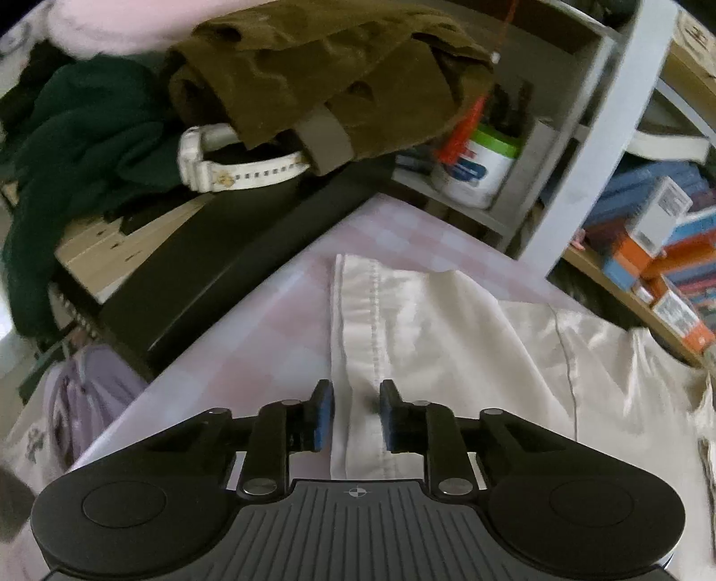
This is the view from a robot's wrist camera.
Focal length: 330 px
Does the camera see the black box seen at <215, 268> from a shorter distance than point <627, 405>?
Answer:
yes
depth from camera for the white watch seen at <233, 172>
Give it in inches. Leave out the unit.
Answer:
8.0
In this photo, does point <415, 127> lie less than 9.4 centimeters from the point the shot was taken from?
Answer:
no
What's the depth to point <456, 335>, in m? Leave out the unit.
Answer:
0.223
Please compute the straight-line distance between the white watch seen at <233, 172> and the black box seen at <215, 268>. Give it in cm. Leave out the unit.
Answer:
7.5
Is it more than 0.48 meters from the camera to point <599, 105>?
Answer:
no
